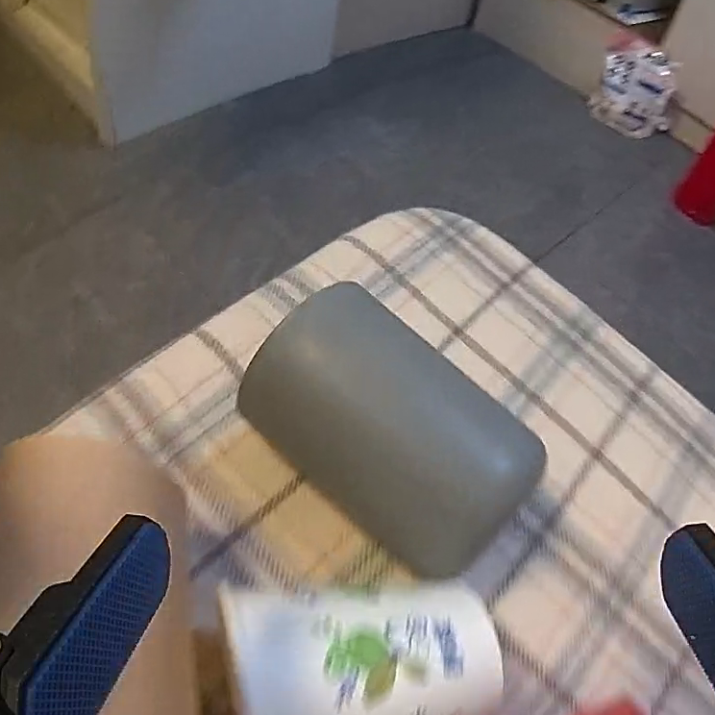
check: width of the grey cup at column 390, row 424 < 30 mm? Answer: No.
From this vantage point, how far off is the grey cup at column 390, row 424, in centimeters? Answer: 19.3 cm.
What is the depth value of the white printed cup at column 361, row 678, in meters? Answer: 0.147 m.
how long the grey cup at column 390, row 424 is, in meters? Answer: 0.103 m.
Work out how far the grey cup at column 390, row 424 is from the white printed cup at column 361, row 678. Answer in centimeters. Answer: 8.2 cm.
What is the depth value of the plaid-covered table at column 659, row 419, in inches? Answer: 11.7 in.
